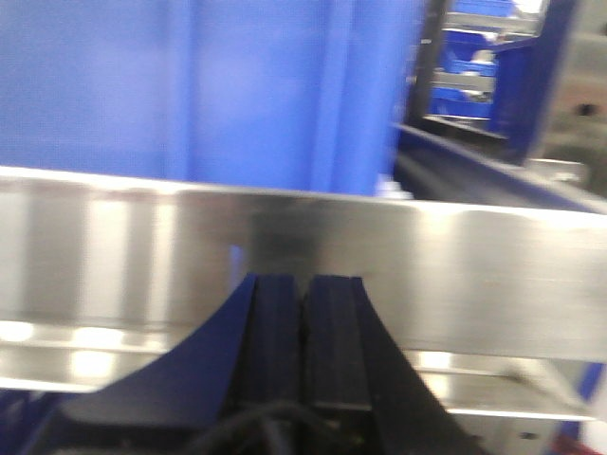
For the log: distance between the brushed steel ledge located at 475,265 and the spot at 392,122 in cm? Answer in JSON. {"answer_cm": 7.3}
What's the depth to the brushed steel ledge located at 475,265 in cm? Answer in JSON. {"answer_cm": 20.6}
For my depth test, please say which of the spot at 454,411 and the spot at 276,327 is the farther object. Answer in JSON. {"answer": "spot at 454,411"}
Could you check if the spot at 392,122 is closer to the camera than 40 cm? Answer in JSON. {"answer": true}
